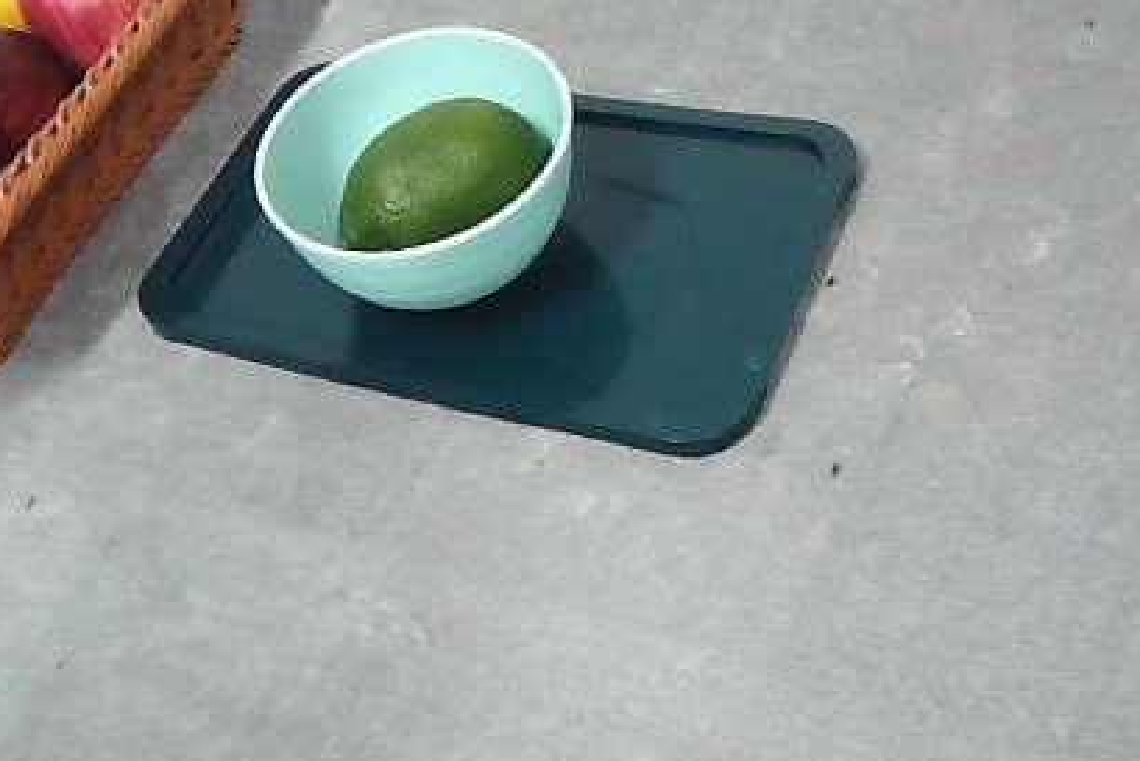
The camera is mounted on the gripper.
Query: Locate the dark tray and estimate the distance from the camera (m).
Result: (706, 282), 0.474 m
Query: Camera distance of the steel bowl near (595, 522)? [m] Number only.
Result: not visible
Query: Can the hand, opened 0.2 m, get around the teal bowl near (408, 255)?
Result: yes
Query: is there an avocado here
Result: yes
Query: Locate a desk with one point.
Result: (1010, 667)
